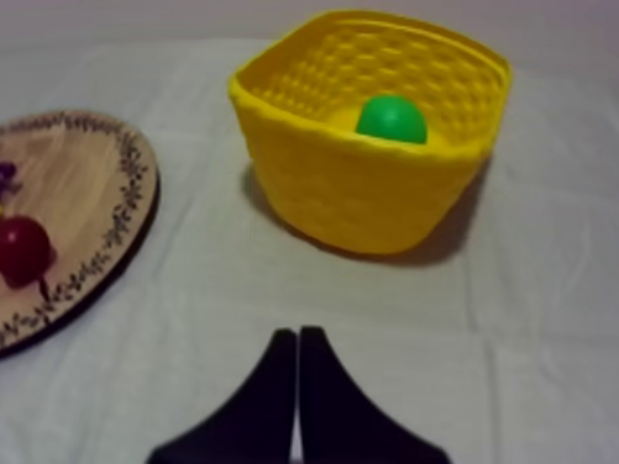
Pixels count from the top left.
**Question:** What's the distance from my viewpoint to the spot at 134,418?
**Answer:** The spot at 134,418 sits about 9.7 inches away.

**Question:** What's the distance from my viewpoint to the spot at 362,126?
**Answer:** The spot at 362,126 sits about 14.7 inches away.

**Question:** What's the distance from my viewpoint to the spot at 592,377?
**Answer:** The spot at 592,377 sits about 10.7 inches away.

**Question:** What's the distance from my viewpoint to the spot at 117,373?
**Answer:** The spot at 117,373 sits about 10.5 inches away.

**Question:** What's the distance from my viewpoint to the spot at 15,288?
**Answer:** The spot at 15,288 sits about 11.8 inches away.

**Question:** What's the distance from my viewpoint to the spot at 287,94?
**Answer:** The spot at 287,94 sits about 15.2 inches away.

